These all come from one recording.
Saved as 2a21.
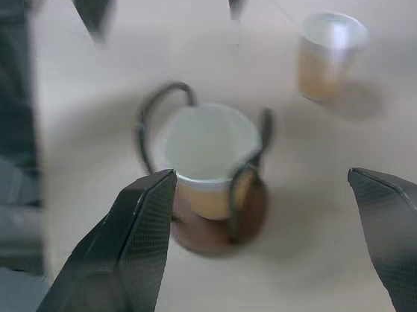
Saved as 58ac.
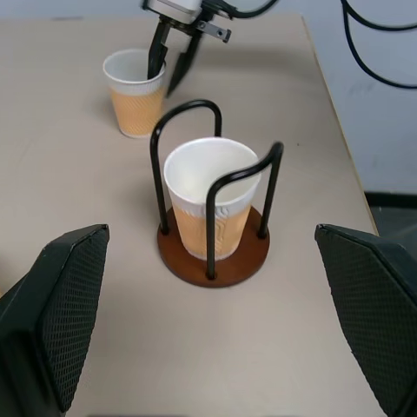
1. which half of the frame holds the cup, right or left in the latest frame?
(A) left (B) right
(A)
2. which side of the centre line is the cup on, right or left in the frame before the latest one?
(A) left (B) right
(B)
